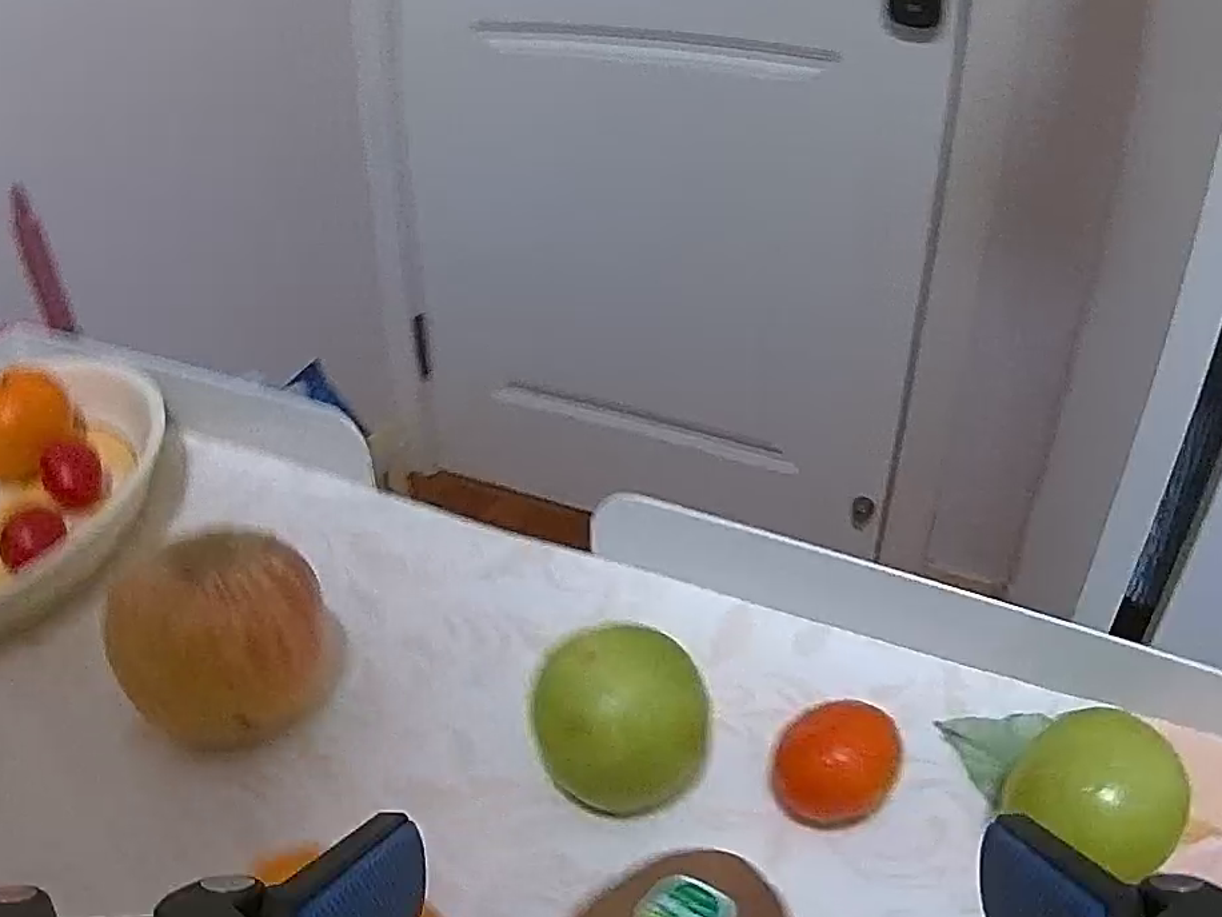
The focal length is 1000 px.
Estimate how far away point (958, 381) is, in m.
1.210
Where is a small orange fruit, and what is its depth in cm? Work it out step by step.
Pixel: (837, 761)
Endpoints: (825, 829), (847, 700)
Apparent size = √((847 − 825)² + (829 − 700)²) = 131 px
Physical size ≈ 3.9 cm
Depth = focal length × physical size / apparent size = 1000 × 3.9 / 131 = 29.8 cm
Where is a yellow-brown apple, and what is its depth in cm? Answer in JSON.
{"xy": [216, 641], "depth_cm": 26.9}
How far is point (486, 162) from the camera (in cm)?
126.8
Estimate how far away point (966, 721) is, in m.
0.324
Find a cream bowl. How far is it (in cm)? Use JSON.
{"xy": [136, 494], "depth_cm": 36.1}
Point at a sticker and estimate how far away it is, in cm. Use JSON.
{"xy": [687, 913], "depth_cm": 23.0}
